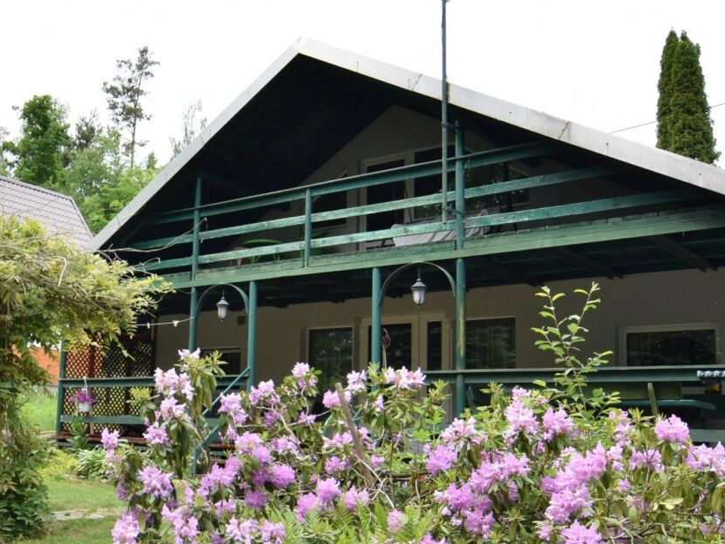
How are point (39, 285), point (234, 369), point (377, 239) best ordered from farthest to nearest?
point (234, 369) → point (377, 239) → point (39, 285)

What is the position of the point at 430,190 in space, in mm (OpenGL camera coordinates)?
(967, 1169, -13157)

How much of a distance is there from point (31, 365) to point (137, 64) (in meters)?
40.6

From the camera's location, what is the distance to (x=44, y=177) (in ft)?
120

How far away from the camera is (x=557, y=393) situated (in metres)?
4.98

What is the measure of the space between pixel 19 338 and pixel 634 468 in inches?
238

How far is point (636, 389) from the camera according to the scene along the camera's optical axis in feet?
31.0

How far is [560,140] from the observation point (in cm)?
956

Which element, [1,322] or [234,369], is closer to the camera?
[1,322]

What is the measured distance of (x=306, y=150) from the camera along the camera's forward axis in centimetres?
1400

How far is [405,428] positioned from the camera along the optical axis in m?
5.24

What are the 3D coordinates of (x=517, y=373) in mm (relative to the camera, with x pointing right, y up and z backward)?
(1633, -1068, -9700)

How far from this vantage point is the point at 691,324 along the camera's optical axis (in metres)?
11.5

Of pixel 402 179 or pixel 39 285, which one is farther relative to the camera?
pixel 402 179

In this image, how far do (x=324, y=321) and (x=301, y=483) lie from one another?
9681mm

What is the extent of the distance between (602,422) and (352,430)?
53.3 inches

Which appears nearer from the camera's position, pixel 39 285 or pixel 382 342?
pixel 39 285

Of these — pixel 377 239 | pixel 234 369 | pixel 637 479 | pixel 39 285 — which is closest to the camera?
pixel 637 479

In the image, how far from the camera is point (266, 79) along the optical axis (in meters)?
11.9

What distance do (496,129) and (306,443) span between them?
23.9 ft

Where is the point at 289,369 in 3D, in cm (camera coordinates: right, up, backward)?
(-120, -160, -1505)

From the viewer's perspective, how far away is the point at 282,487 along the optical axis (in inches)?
194

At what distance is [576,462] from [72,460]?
22.1 ft
